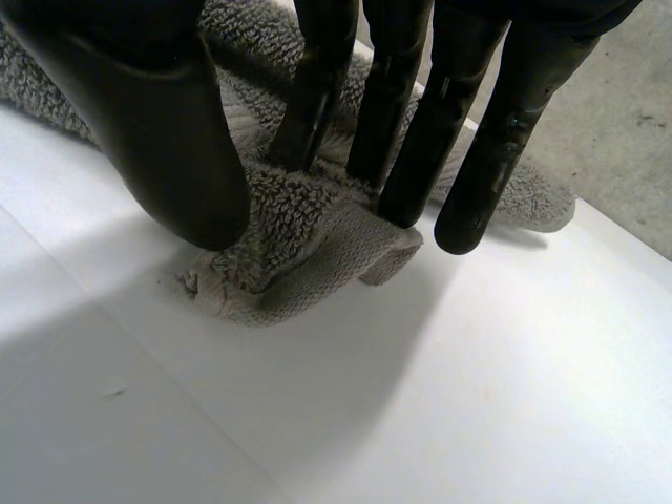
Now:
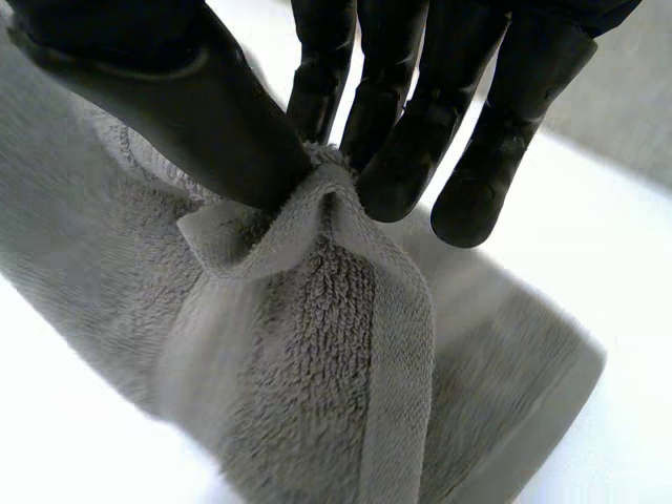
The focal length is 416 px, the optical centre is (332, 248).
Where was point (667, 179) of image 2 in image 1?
[585, 188]
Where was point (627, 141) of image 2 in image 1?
[553, 144]
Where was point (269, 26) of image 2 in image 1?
out of view
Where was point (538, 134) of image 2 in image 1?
[470, 122]
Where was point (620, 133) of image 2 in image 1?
[547, 136]
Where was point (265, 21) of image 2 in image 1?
out of view
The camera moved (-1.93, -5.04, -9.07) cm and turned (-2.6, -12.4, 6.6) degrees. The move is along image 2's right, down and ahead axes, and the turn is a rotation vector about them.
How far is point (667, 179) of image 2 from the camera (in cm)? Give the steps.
Match in image 1: (585, 188)
Lens distortion: small
Corrected for the turn = (585, 188) rotated by (2.6, 12.4, -6.6) degrees = (721, 116)
Disparity in y = 116 - 179 = -63 px
Pixels from centre = 116 - 248 = -132 px
Depth = (focal length · move down - pixels from centre · move ahead) / disparity = (416 · (-5.04) - (-132) · (-9.07)) / (-63) = (-2096.64 - 1197.24) / (-63) = -3293.88 / (-63) = 52.3 cm
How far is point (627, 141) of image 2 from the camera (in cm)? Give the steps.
Match in image 1: (553, 144)
Lens distortion: small
Corrected for the turn = (553, 144) rotated by (2.6, 12.4, -6.6) degrees = (672, 71)
Disparity in y = 71 - 141 = -70 px
Pixels from centre = 71 - 248 = -177 px
Depth = (focal length · move down - pixels from centre · move ahead) / disparity = (416 · (-5.04) - (-177) · (-9.07)) / (-70) = (-2096.64 - 1605.39) / (-70) = -3702.03 / (-70) = 52.9 cm
